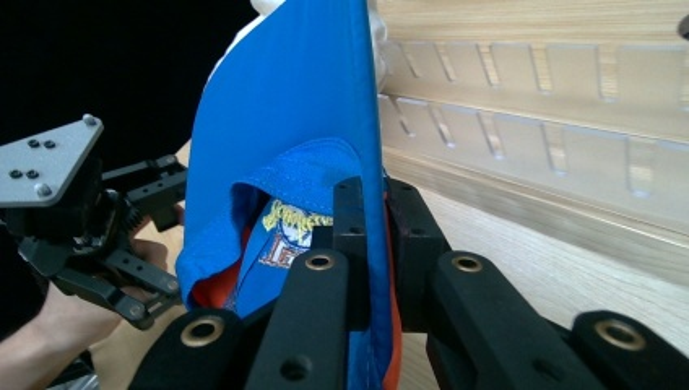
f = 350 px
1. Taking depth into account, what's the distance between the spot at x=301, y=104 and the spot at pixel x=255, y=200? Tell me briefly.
~5.1 centimeters
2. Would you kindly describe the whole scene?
A black gripper in the foreground pinches a bright blue item that has a colourful patch and some reddish-orange showing. On the left, part of a person's arm is visible by another black mechanical device with a grey plate. On the right are clear slotted strips against a pale wood-look surface, and the upper left background is very dark.
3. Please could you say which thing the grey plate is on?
The grey plate is on top of the black mechanical device at the left.
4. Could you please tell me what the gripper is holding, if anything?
The black gripper is holding the edge of a blue item with a reddish-orange underside.
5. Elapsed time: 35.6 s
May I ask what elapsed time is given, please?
35.6 s
